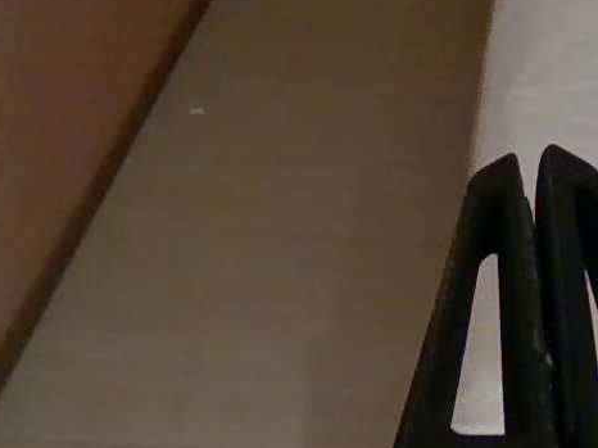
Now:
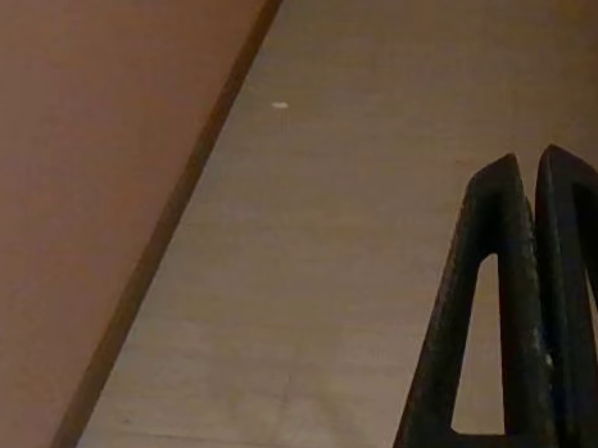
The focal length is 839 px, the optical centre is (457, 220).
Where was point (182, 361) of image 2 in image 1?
[83, 366]
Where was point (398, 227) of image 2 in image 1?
[305, 229]
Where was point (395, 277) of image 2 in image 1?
[299, 279]
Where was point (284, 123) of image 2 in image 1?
[200, 129]
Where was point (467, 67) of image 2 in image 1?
[386, 68]
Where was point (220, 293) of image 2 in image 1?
[125, 298]
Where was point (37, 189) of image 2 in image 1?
out of view
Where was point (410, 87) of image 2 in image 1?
[327, 90]
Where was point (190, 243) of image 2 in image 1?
[99, 249]
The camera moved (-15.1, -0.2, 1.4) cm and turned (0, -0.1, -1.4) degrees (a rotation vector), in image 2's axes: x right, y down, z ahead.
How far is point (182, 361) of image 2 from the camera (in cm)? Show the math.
Match in image 1: (83, 366)
Lens distortion: small
Corrected for the turn = (83, 366) rotated by (0, 0.1, 1.4) degrees = (81, 357)
Shift in x = 81 - 182 = -101 px
Pixels from centre = 81 - 457 = -376 px
Depth = (focal length * move right - pixels from centre * move ahead) / shift = (839 * (-15.1) - (-376) * 1.4) / (-101) = (-12668.9 - (-526.4)) / (-101) = -12142.5 / (-101) = 120.2 cm
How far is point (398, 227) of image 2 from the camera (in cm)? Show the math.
Match in image 1: (305, 229)
Lens distortion: small
Corrected for the turn = (305, 229) rotated by (0, 0.1, 1.4) degrees = (306, 225)
Shift in x = 306 - 398 = -92 px
Pixels from centre = 306 - 457 = -151 px
Depth = (focal length * move right - pixels from centre * move ahead) / shift = (839 * (-15.1) - (-151) * 1.4) / (-92) = (-12668.9 - (-211.4)) / (-92) = -12457.5 / (-92) = 135.4 cm
